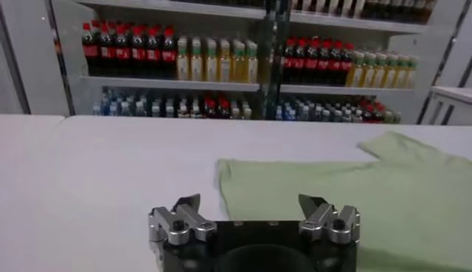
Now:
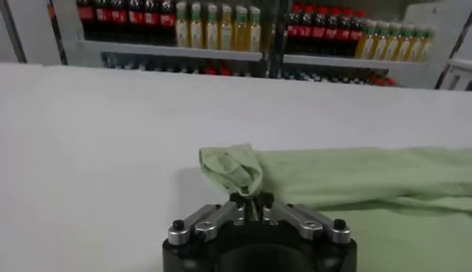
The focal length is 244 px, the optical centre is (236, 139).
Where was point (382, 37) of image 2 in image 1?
[370, 67]
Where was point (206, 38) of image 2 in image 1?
[206, 72]
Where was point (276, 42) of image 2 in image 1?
[272, 73]
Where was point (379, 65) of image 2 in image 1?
[368, 92]
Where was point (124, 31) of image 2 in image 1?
[127, 66]
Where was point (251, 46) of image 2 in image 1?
[249, 78]
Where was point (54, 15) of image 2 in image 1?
[61, 51]
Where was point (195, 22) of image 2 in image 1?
[195, 57]
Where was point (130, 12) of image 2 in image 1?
[134, 49]
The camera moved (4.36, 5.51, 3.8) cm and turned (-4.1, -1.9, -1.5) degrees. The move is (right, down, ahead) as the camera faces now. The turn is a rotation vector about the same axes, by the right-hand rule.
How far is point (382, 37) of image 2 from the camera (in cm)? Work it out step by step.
Match in image 1: (370, 67)
Lens distortion: small
Corrected for the turn = (370, 67) rotated by (4.1, 1.9, 1.5) degrees = (386, 50)
Parallax in y = 50 - 37 = 13 px
Pixels from centre = 50 - 139 = -89 px
Depth = (focal length * move down - pixels from centre * move ahead) / parallax = (244 * 5.51 - (-89) * 3.8) / 13 = (1344.44 - (-338.2)) / 13 = 1682.64 / 13 = 129.4 cm
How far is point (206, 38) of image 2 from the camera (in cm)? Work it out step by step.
Match in image 1: (206, 72)
Lens distortion: small
Corrected for the turn = (206, 72) rotated by (4.1, 1.9, 1.5) degrees = (216, 52)
Parallax in y = 52 - 38 = 14 px
Pixels from centre = 52 - 139 = -87 px
Depth = (focal length * move down - pixels from centre * move ahead) / parallax = (244 * 5.51 - (-87) * 3.8) / 14 = (1344.44 - (-330.6)) / 14 = 1675.04 / 14 = 119.6 cm
